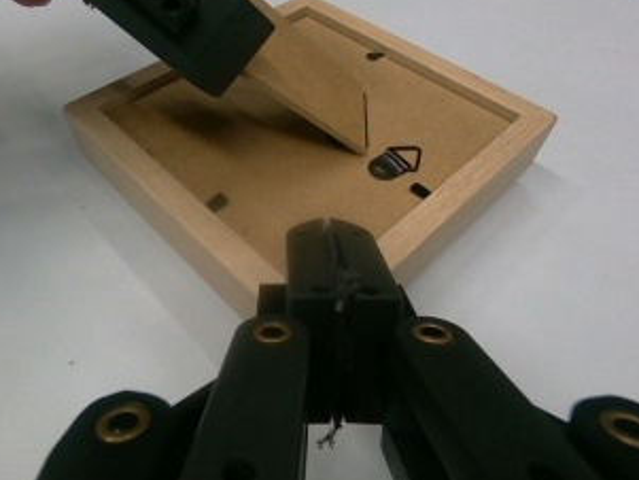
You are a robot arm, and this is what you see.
Operator: Please tell me whether the surface at [262, 379] or the surface at [96, 345] is farther from the camera.
Robot: surface at [96, 345]
Operator: Depth order question: does the surface at [308, 459] come after the surface at [3, 241] going away from the camera? Answer yes or no.
Robot: no
Operator: the depth at the surface at [459, 336] (inches)? Leave out the unit.
Robot: 2.9
Operator: Estimate how far the surface at [3, 241] lies from the surface at [77, 351] in the physical scene. (in inches) Leave out the unit.
Robot: 2.2
Operator: Roughly how far is the surface at [96, 345] from the surface at [459, 336] in the actual scene (inches)? Leave out the unit.
Robot: 4.2
Operator: How far apart, point to point, are the surface at [262, 379] and the surface at [504, 364] (inches)? Leave out the unit.
Robot: 3.9
Operator: How far off is the surface at [504, 364] from whoever took this picture (inches)? Leave out the unit.
Robot: 5.4
